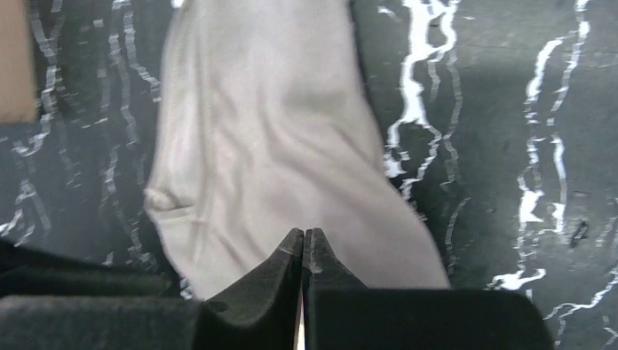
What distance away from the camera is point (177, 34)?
22.1cm

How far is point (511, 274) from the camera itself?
18.3 cm

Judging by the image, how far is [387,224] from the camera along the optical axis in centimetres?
19.4

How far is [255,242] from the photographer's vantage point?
0.699 feet

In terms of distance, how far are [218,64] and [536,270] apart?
193 mm

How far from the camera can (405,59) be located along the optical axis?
0.591 feet

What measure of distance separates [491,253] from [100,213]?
0.26 meters

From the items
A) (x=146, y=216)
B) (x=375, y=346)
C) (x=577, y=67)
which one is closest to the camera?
(x=375, y=346)

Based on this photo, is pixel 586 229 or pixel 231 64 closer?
pixel 586 229

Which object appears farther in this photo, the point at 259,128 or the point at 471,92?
the point at 259,128

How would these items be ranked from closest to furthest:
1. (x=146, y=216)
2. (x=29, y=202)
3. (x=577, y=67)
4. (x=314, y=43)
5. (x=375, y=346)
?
(x=375, y=346), (x=577, y=67), (x=314, y=43), (x=146, y=216), (x=29, y=202)

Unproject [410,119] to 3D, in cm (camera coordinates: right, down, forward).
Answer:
(4.9, -2.7, 18.5)

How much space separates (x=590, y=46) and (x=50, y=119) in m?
0.32

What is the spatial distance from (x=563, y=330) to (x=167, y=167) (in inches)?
9.19

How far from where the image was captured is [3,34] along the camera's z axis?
249 millimetres

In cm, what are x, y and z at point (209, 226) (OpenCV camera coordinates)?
(-5.8, 3.0, 22.8)

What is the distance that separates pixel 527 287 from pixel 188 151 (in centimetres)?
19.6

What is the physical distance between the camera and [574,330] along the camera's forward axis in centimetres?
17.8

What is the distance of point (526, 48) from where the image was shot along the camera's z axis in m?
0.16

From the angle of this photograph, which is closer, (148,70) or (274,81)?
(274,81)

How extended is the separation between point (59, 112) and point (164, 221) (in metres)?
0.12

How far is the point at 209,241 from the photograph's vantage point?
9.00 inches

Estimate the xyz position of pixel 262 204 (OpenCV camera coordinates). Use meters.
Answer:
(-0.025, 0.016, 0.212)
